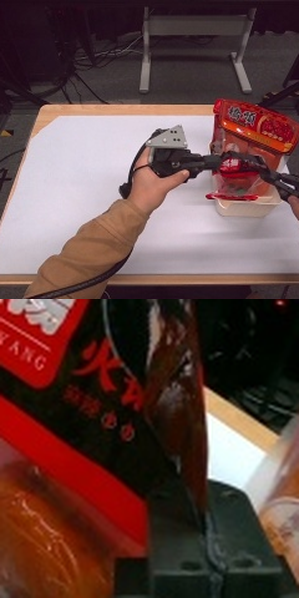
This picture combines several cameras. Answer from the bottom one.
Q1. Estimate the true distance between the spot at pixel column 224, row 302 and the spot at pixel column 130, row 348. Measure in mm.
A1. approx. 1752 mm

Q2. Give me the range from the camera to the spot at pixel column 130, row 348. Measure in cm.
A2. approx. 10.5 cm

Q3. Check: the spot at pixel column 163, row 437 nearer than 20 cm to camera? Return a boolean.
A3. true

